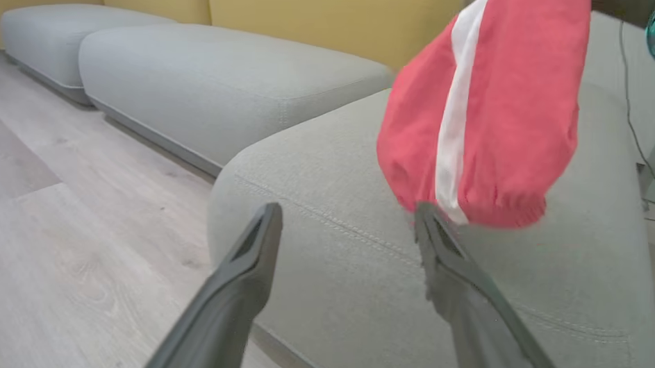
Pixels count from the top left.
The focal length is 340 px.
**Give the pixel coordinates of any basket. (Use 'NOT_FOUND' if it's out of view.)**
NOT_FOUND

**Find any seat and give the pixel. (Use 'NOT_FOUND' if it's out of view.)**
(331, 155)

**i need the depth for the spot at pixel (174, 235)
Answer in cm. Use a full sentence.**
The scene depth at the spot at pixel (174, 235) is 88.4 cm.

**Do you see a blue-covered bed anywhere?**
no

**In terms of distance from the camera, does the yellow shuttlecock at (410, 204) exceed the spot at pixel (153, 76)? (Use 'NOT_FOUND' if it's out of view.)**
NOT_FOUND

